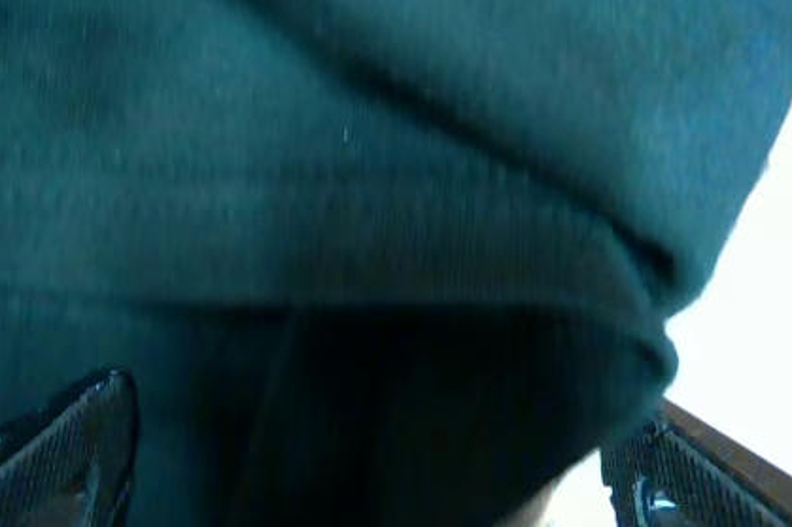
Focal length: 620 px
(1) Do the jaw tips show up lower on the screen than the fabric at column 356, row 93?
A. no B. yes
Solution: B.
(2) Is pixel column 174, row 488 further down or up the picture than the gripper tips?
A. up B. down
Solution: B.
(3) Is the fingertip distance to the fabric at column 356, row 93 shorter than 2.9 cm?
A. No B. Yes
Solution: A.
